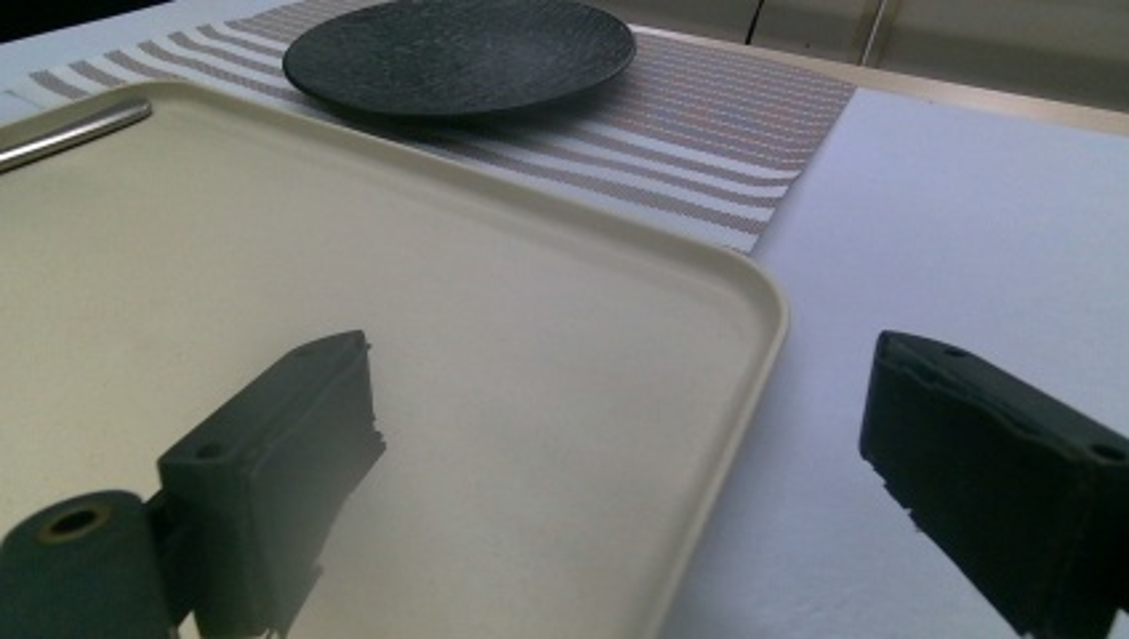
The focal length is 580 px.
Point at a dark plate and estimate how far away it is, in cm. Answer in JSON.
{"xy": [424, 59], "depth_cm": 36.1}
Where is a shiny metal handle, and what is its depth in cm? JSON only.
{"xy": [126, 113], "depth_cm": 31.4}
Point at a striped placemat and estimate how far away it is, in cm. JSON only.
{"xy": [680, 150], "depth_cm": 28.2}
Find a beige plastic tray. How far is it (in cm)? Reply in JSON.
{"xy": [238, 232], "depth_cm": 23.5}
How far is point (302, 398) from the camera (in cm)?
7.0
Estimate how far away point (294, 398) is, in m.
0.07
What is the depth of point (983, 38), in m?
1.12
